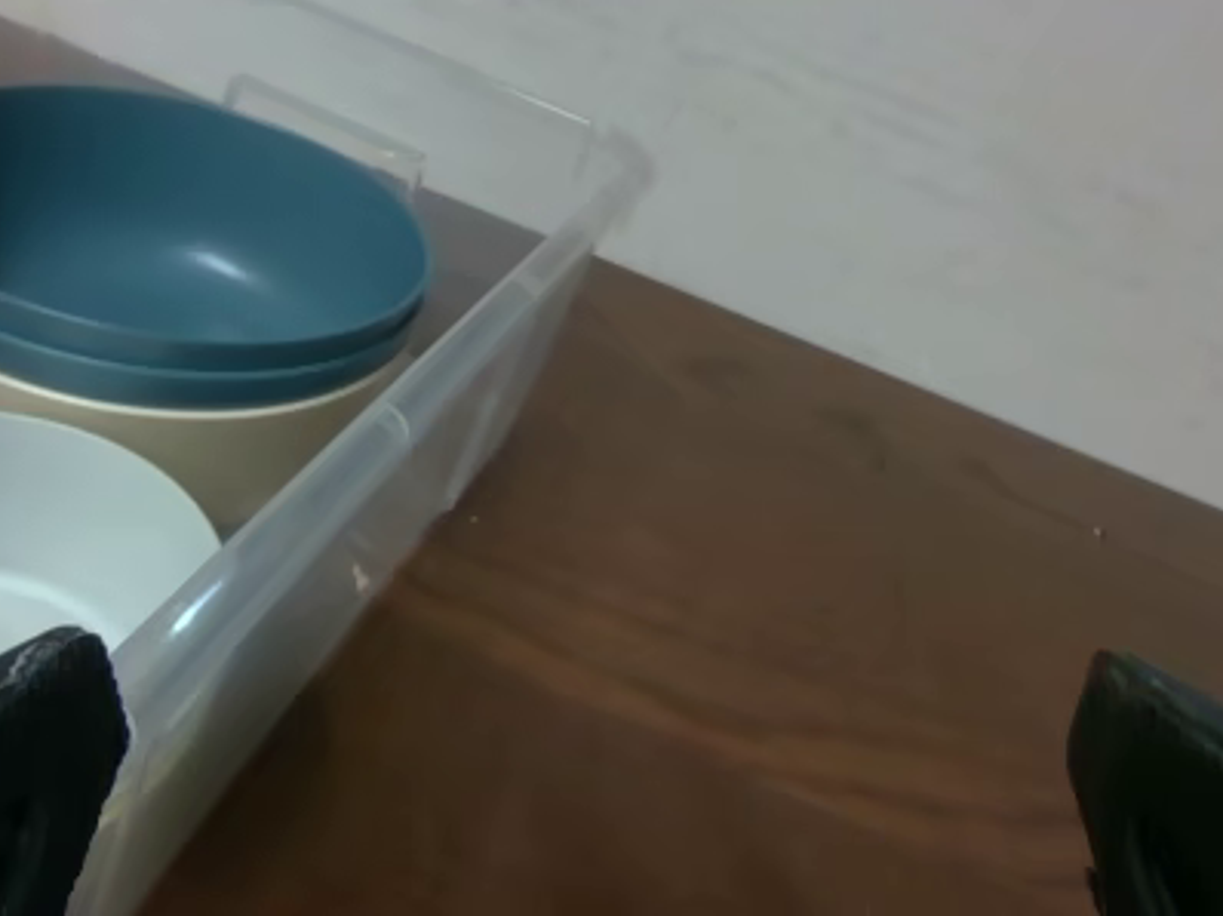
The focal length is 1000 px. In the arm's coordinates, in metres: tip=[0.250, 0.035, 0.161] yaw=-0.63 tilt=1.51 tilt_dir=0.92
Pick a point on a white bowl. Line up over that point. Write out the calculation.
White bowl: pixel (232, 453)
Going straight down, the gripper lands: below the image
Error right in the image ≈ -0.074 m
Error up in the image ≈ 0.168 m
Image right, in the arm's axes = (cos(yaw), sin(yaw)) = (cos(-0.63), sin(-0.63)) = (0.808, -0.589)
Image up, in the arm's axes = (-sin(yaw), cos(yaw)) = (0.589, 0.808)
Move = error right · image right + error up · image up = -0.074 · (0.808, -0.589) + 0.168 · (0.589, 0.808) = (0.039, 0.179) m
New position = tip + move = (0.250, 0.035) + (0.039, 0.179) = (0.289, 0.214) m
Length of the move = √(0.039² + 0.179²) = 0.183 m
Already lined up (within 0.02 m)? 0.183 ≥ 0.02, so no
